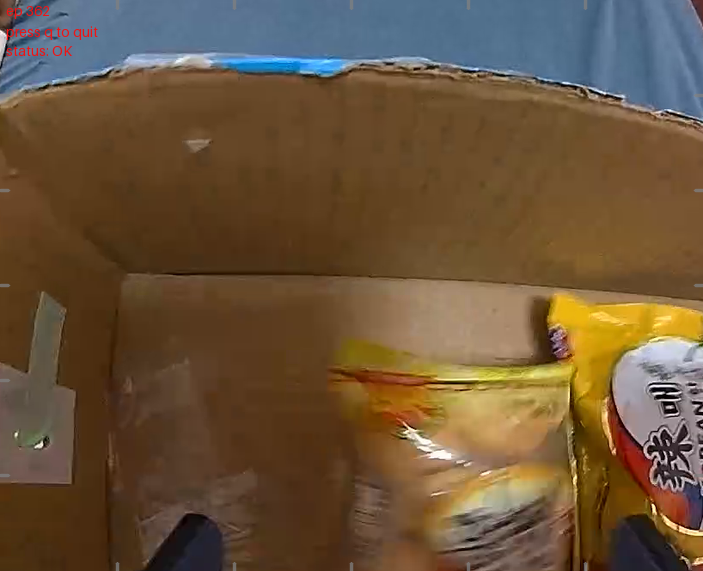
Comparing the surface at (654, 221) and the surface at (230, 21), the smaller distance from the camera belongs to the surface at (654, 221).
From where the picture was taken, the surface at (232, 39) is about 67.4 cm away.
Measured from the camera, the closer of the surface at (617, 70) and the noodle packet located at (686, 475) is the noodle packet located at (686, 475).
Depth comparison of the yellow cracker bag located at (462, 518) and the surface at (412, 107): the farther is the yellow cracker bag located at (462, 518).
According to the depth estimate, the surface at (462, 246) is 17.6 cm from the camera.
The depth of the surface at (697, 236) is 15.5 cm.
